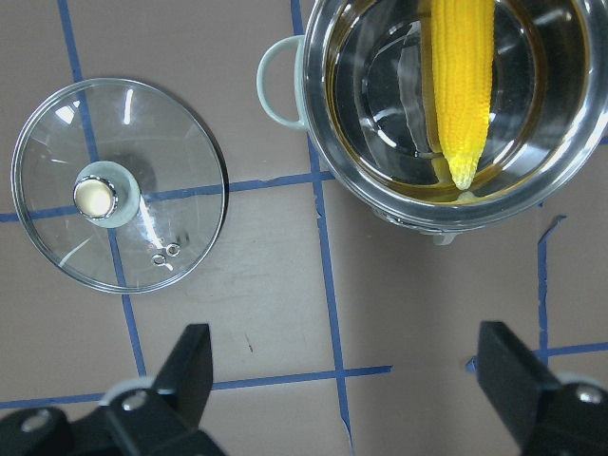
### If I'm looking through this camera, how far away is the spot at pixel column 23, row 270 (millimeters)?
Roughly 495 mm from the viewpoint.

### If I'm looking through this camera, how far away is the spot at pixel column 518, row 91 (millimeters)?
Roughly 411 mm from the viewpoint.

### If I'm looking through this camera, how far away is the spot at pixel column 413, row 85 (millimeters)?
Roughly 424 mm from the viewpoint.

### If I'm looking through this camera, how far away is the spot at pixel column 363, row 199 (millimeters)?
Roughly 345 mm from the viewpoint.

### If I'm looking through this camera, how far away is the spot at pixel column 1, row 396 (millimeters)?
Roughly 523 mm from the viewpoint.

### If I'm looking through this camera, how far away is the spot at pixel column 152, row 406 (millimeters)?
Roughly 98 mm from the viewpoint.

